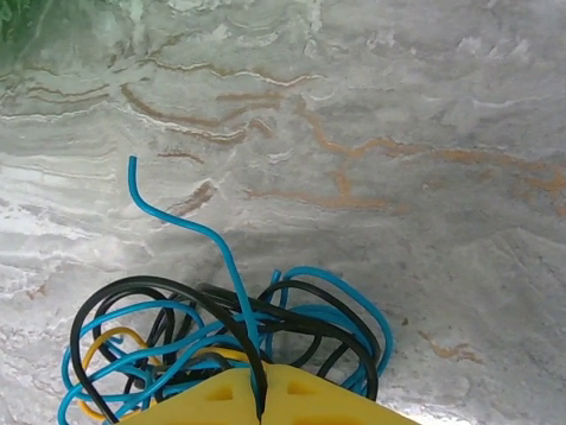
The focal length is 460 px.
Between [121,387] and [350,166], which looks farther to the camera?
[121,387]

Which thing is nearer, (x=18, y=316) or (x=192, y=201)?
(x=192, y=201)

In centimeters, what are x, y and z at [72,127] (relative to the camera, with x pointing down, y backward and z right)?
(-3.2, -17.1, -8.0)

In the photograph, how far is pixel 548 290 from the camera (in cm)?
11.5

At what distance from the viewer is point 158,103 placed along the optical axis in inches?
6.14

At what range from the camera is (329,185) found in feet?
0.44

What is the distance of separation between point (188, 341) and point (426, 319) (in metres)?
0.07

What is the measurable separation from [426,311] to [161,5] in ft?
0.42

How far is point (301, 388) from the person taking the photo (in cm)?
8.2

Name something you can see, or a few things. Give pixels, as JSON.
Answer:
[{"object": "cables", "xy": [230, 336]}]

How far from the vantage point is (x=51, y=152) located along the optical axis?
0.576 ft

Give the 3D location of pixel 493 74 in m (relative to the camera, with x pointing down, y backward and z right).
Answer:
(-0.035, -0.119, 0.052)

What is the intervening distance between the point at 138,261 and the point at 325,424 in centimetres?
10.8

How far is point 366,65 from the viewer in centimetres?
13.0

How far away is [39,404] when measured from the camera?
0.18 metres

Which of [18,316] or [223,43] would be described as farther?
[18,316]

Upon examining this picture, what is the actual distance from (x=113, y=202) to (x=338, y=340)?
0.09m

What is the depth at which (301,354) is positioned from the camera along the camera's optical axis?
13.9cm
